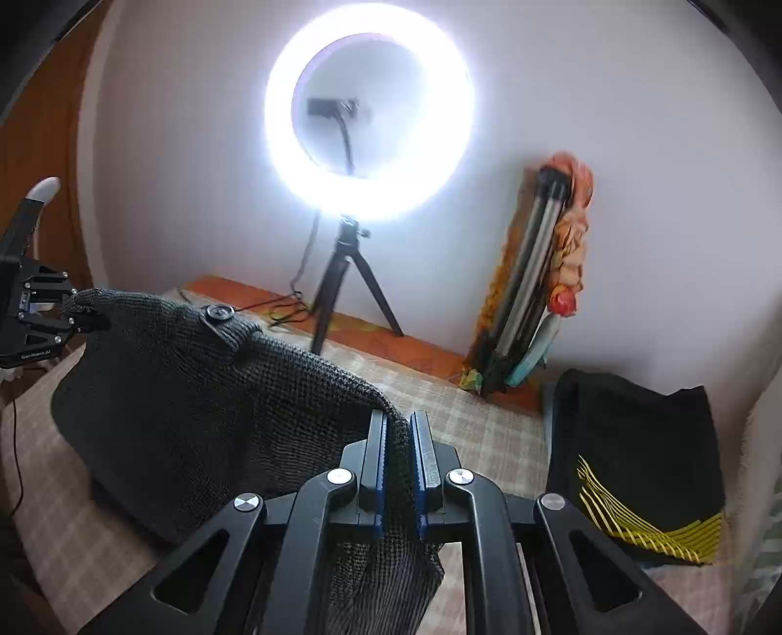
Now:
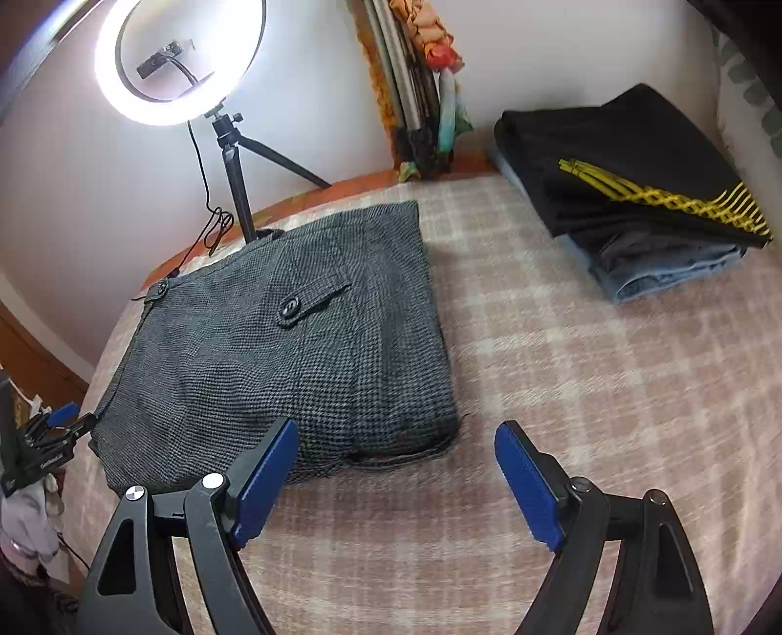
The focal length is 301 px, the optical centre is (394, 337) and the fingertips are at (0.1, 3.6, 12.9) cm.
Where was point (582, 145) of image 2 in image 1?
[614, 444]
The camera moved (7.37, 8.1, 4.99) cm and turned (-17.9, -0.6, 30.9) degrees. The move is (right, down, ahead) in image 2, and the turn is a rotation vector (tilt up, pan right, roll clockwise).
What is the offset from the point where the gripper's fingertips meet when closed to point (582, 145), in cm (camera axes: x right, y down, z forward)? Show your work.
In image 1: (614, 444)
Lens distortion: too large to triangulate
Estimated depth: about 17.0 cm
Right of the camera: about 15.2 cm
Down from the camera: about -15.5 cm
From the fingertips = (right, down, depth) - fingertips = (15.2, -15.5, 17.0) - (0.1, 3.6, 12.9) = (15.1, -19.1, 4.1) cm
If I closed now, would that point be between the fingertips? no
